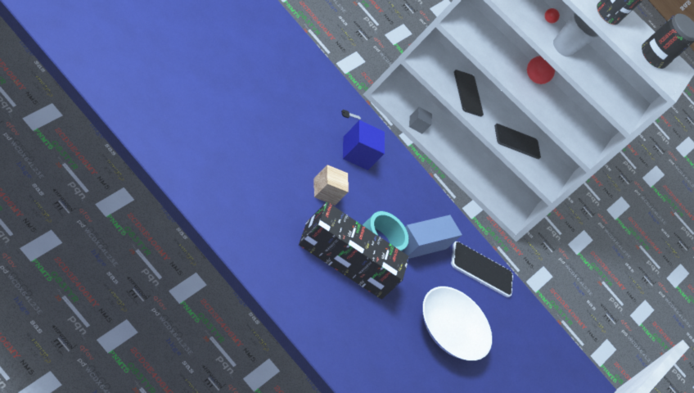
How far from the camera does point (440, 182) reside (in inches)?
196.84

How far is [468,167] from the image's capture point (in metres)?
5.084

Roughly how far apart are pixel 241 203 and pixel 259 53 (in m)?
0.427

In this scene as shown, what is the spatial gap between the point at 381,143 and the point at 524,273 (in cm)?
127.4

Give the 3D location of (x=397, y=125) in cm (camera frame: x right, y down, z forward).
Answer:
(13.7, -19.3, 502.6)

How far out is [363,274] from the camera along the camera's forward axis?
3.609 meters

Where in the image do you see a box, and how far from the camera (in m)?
(353, 250), 3.574 m

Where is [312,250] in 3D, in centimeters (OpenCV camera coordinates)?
(-6.8, 10.5, 359.6)

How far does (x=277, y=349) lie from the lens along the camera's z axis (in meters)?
4.295

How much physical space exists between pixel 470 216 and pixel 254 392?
3.460ft

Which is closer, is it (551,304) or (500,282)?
(500,282)

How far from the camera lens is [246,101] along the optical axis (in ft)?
12.307

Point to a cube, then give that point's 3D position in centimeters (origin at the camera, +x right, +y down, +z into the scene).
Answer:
(363, 145), at (3.4, -10.5, 378.8)

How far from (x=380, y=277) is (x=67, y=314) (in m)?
0.782

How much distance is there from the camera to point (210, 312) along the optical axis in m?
4.241

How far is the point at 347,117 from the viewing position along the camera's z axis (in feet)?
12.809

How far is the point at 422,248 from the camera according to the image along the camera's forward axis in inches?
147.55

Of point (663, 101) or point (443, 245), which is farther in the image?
point (663, 101)

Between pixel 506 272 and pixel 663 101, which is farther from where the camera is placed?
pixel 663 101
